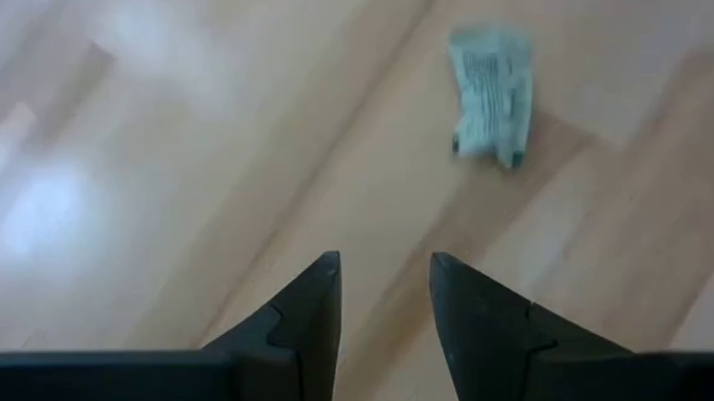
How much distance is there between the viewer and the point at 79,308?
190 millimetres

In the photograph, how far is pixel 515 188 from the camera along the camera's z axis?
0.506ft

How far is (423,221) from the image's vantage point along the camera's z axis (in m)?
0.160

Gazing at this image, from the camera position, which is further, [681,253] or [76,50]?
[76,50]

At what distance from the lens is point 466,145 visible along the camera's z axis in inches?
6.28

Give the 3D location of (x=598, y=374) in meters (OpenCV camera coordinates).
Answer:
(0.027, 0.020, 0.045)

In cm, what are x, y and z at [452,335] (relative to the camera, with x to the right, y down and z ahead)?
(2.1, 3.0, 8.9)

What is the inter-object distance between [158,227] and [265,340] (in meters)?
0.152

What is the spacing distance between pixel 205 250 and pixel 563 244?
0.149m

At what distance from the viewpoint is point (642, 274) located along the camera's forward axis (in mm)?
139

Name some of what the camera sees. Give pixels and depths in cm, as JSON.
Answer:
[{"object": "loose sachet", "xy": [492, 95], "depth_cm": 15.9}]

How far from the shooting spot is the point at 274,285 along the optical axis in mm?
169

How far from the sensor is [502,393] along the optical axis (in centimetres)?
6.7

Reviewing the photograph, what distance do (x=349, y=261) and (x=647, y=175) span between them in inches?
4.55

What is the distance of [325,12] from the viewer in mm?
191

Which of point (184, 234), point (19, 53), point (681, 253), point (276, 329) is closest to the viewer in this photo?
point (276, 329)

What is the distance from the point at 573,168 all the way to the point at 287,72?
13.1 centimetres

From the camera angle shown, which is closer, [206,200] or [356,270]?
[356,270]
